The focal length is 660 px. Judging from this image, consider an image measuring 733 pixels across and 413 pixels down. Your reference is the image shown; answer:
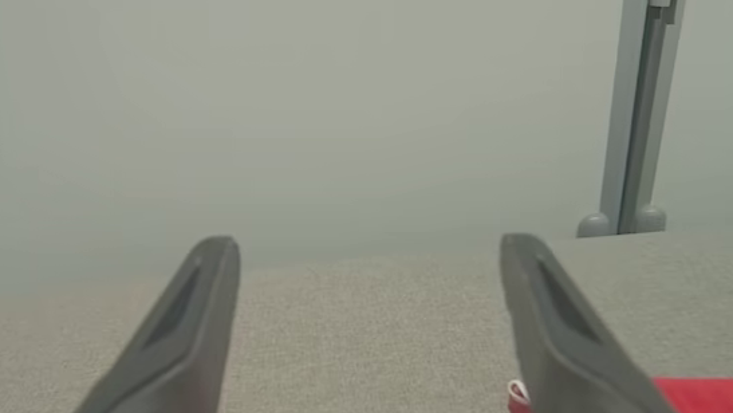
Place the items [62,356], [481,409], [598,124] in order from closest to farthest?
[481,409]
[62,356]
[598,124]

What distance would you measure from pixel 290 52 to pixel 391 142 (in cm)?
15.1

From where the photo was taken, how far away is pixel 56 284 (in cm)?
76.0

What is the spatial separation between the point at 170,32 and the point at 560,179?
47.3 centimetres

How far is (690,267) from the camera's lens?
451 mm

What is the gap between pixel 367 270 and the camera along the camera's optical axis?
48.6cm

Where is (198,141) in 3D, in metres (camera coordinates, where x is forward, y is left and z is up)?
(0.715, 0.181, 0.070)

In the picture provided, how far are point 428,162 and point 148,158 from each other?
311 mm

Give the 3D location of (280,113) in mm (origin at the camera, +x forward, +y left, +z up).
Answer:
(714, 93, 101)

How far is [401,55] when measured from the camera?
70.4cm

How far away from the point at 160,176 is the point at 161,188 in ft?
0.047

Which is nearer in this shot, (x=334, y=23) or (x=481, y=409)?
(x=481, y=409)

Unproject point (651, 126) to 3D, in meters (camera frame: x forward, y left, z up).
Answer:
(0.778, -0.343, 0.096)

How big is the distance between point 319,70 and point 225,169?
0.152 meters

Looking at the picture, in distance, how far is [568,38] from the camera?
2.359 feet

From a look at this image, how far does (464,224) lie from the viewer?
79.6 centimetres

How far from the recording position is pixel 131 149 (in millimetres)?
710

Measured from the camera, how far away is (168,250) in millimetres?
759

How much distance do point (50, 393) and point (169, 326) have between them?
342 millimetres

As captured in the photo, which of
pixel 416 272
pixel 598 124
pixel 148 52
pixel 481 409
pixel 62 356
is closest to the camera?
pixel 481 409

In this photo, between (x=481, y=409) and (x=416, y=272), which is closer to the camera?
(x=481, y=409)

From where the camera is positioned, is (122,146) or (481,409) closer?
(481,409)

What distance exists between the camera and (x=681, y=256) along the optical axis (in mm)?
469
